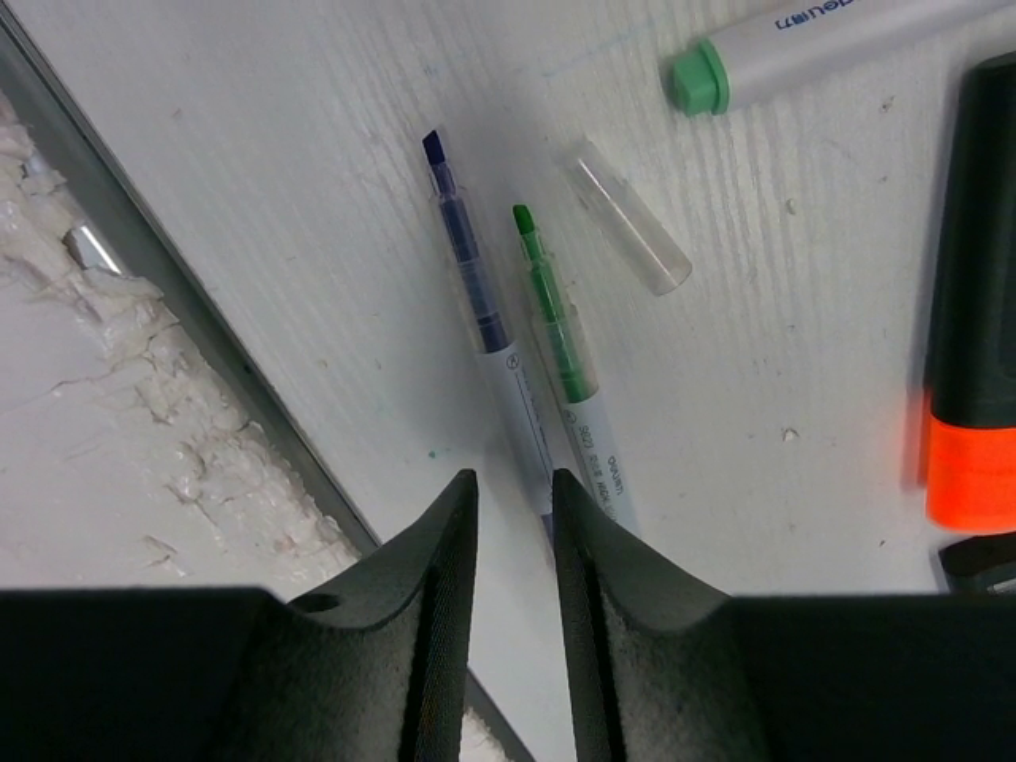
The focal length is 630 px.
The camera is 127 mm above the tabletop.
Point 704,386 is 0 mm above the tabletop.
